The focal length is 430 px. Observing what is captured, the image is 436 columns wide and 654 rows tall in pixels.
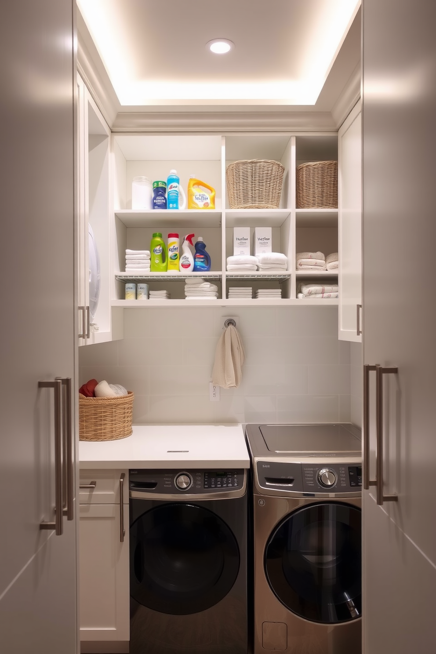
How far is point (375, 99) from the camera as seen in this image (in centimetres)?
104

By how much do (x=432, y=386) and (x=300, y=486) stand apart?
120 centimetres

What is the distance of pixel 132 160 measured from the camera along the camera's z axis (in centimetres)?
241

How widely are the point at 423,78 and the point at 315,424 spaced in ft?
6.34

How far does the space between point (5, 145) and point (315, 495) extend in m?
1.64

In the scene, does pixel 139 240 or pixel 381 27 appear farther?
pixel 139 240

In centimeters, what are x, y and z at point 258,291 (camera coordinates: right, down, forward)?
(20, -18, 214)

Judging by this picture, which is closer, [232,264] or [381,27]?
[381,27]

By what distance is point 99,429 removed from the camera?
6.91 feet

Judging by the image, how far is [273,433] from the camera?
88.5 inches

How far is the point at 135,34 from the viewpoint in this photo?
1611 millimetres

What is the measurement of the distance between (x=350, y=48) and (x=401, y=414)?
134cm

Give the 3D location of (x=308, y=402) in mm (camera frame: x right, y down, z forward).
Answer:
(515, 430, 2453)

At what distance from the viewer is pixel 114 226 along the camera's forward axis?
211cm

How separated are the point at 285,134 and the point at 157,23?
2.55 feet

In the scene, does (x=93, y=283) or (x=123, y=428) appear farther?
(x=123, y=428)

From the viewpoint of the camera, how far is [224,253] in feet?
6.84

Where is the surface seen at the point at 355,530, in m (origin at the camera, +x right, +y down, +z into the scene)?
(0.57, 0.85, 1.80)

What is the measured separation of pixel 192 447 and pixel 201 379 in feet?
1.67

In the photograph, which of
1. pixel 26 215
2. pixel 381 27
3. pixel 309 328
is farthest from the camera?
pixel 309 328

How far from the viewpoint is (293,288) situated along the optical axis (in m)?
2.07

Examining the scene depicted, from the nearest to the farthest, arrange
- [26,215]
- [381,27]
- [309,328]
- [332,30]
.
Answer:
1. [26,215]
2. [381,27]
3. [332,30]
4. [309,328]

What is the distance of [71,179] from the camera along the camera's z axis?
3.41ft
